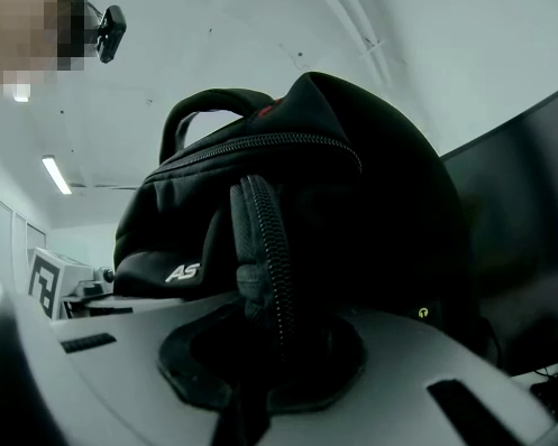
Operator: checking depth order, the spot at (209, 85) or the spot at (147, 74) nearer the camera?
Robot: spot at (147, 74)
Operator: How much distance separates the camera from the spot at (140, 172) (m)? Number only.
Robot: 2.96
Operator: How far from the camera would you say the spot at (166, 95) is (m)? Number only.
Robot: 1.67
